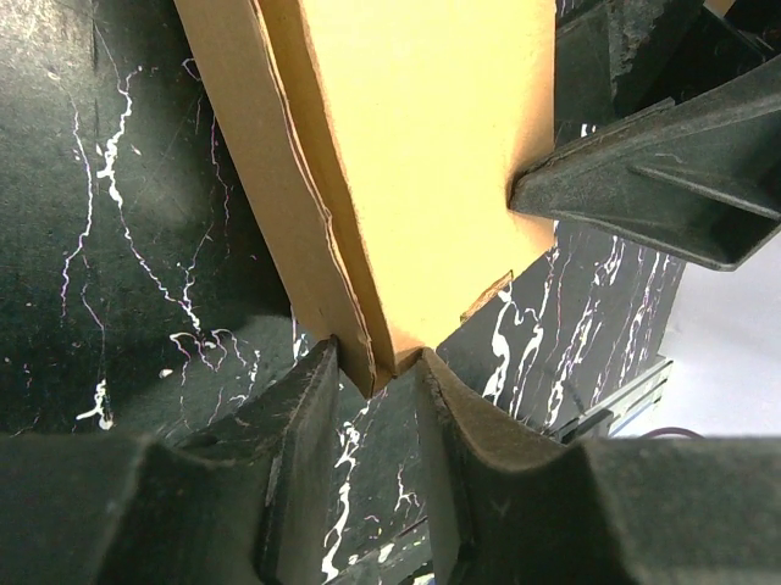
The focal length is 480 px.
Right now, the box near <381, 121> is 72 mm from the gripper tips.
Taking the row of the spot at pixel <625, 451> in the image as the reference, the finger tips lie above it.
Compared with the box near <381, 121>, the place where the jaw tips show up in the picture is lower.
